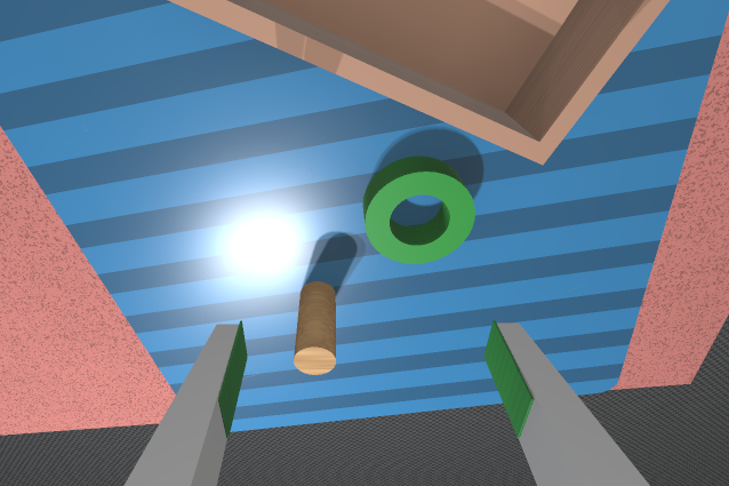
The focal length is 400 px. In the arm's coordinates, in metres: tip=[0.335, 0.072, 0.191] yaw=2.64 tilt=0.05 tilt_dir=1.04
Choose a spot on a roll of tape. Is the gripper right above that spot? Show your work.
Roll of tape: at (429, 233)
Going straight down, the gripper lands at: (351, 175)
Gap right in the picture ≈ 0.044 m
Gap up in the picture ≈ -0.031 m
Picture right, in the arm's axes = (cos(yaw), sin(yaw)) = (cos(2.64), sin(2.64)) = (-0.877, 0.481)
Picture up, in the arm's axes = (-sin(yaw), cos(yaw)) = (-0.481, -0.877)
Move = gap right × picture right + gap up × picture up = 0.044 × (-0.877, 0.481) + (-0.031) × (-0.481, -0.877) = (-0.024, 0.048) m
Goal = tip + move = (0.335, 0.072) + (-0.024, 0.048) = (0.311, 0.120) m
Length of the move = √((-0.024)² + 0.048²) = 0.054 m
Lined up (within 0.02 m)? 0.054 ≥ 0.02, so no
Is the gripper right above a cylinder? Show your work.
Cylinder: at (315, 329)
Going straight down, the gripper lands at: (351, 175)
Gap right in the picture ≈ -0.020 m
Gap up in the picture ≈ -0.076 m
Picture right, in the arm's axes = (cos(yaw), sin(yaw)) = (cos(2.64), sin(2.64)) = (-0.877, 0.481)
Picture up, in the arm's axes = (-sin(yaw), cos(yaw)) = (-0.481, -0.877)
Move = gap right × picture right + gap up × picture up = -0.020 × (-0.877, 0.481) + (-0.076) × (-0.481, -0.877) = (0.054, 0.057) m
Goal = tip + move = (0.335, 0.072) + (0.054, 0.057) = (0.389, 0.129) m
Length of the move = √(0.054² + 0.057²) = 0.079 m
Lined up (within 0.02 m)? 0.079 ≥ 0.02, so no
